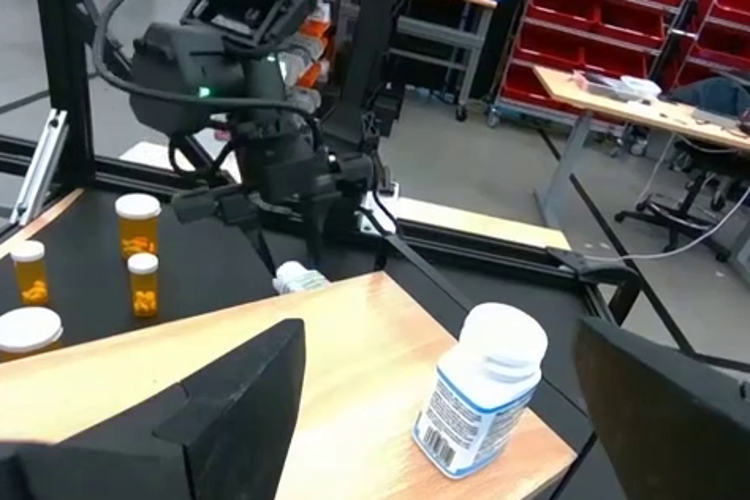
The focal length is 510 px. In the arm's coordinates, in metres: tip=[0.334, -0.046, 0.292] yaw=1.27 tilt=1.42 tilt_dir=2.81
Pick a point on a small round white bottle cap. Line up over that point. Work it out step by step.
Small round white bottle cap: at (26, 328)
Where the gripper would land: below the picture
Gap right in the picture ≈ -0.249 m
Gap up in the picture ≈ 0.224 m
Picture right, in the arm's axes = (cos(yaw), sin(yaw)) = (cos(1.27), sin(1.27)) = (0.296, 0.955)
Picture up, in the arm's axes = (-sin(yaw), cos(yaw)) = (-0.955, 0.296)
Move = gap right × picture right + gap up × picture up = -0.249 × (0.296, 0.955) + 0.224 × (-0.955, 0.296) = (-0.288, -0.171) m
Goal = tip + move = (0.334, -0.046) + (-0.288, -0.171) = (0.046, -0.217) m
Length of the move = √((-0.288)² + (-0.171)²) = 0.335 m
Lined up before the move (within 0.02 m)? 0.335 ≥ 0.02, so no
